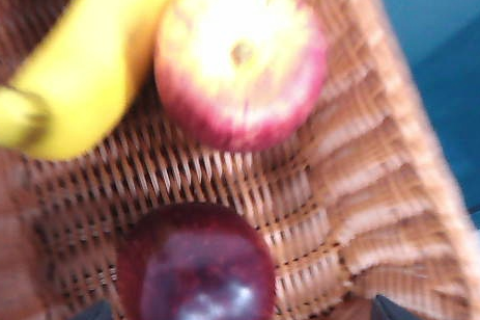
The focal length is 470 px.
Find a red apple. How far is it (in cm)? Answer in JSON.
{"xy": [242, 56], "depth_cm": 17.5}
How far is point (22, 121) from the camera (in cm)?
13.0
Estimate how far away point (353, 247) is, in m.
0.23
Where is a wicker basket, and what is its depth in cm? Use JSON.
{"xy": [400, 187], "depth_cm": 19.9}
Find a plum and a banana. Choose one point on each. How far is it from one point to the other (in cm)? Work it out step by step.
Plum: at (196, 282), depth: about 16.2 cm
Banana: at (85, 52), depth: about 17.7 cm
Gap in the image plane: about 9.4 cm
Depth gap = 17.7 - 16.2 = 1.5 cm
Total distance = sqrt(gap in the image plane^2 + depth gap^2) = sqrt(9.4^2 + 1.5^2) = 9.5 cm
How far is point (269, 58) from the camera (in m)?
0.17
